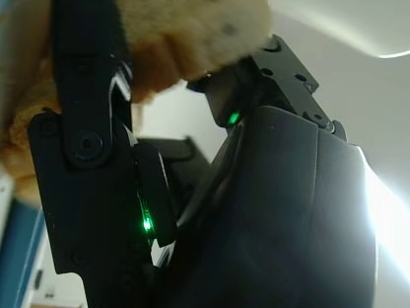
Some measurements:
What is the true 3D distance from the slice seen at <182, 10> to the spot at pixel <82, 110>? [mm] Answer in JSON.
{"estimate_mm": 51}
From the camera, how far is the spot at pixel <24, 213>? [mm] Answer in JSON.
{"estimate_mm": 148}
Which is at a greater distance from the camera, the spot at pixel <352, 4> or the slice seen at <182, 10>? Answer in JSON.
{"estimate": "spot at pixel <352, 4>"}
